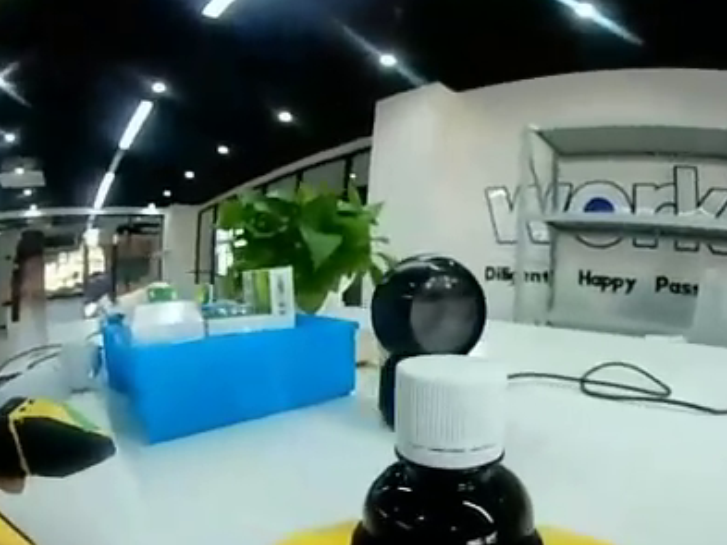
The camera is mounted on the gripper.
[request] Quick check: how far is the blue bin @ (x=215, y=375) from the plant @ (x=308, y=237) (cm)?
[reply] Around 34.7 centimeters
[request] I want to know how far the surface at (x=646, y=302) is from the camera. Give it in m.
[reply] Around 1.977 meters
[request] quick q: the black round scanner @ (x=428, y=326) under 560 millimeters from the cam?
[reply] Yep
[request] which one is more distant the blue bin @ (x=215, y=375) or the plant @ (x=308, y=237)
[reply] The plant
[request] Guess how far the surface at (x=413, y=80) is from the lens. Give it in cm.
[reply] Around 321.0 centimeters
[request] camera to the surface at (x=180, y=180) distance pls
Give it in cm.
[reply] Around 591.1 centimeters
